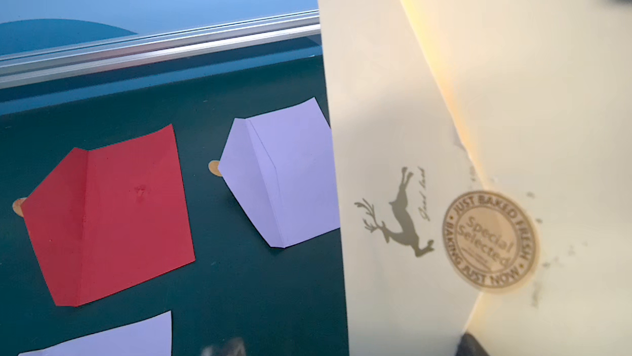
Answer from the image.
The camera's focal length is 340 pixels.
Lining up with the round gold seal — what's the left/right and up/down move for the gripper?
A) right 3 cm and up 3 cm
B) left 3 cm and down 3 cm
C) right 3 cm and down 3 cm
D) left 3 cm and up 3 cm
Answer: A
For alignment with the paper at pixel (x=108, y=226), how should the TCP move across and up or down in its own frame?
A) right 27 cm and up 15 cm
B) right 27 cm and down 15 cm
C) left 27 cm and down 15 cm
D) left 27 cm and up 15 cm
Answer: C
